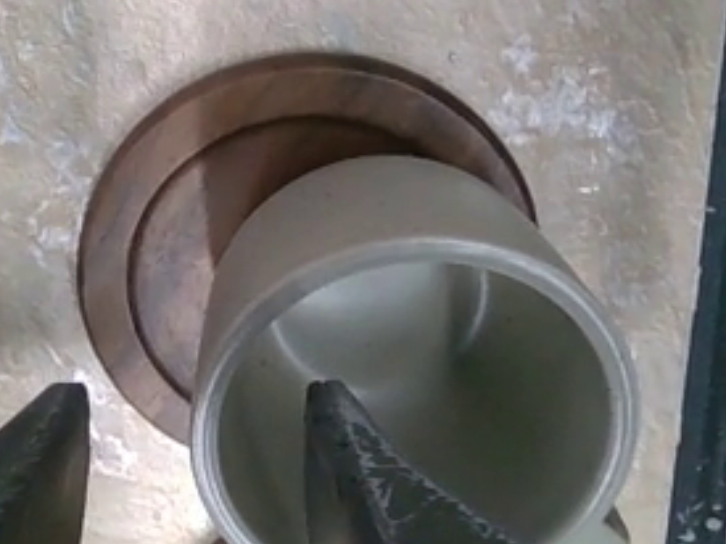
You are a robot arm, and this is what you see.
From the viewpoint of this photo, the dark round wooden coaster @ (165,209) is 19.0 centimeters away.
The distance from the dark round wooden coaster @ (165,209) to the dull grey-green cup @ (426,384) is 6.0 centimeters.
Of the pair the point at (663,162) and the point at (225,281), the one farther out is the point at (663,162).
From the point at (225,281) to the point at (663,162) it is 9.1 centimeters.
The real-world distance between the point at (547,408) and the point at (1,33) is approximately 11.6 centimeters.
The dull grey-green cup @ (426,384) is at a depth of 20.2 centimeters.
Comparing the point at (714,516) with the point at (307,48), the nearer to the camera is the point at (307,48).
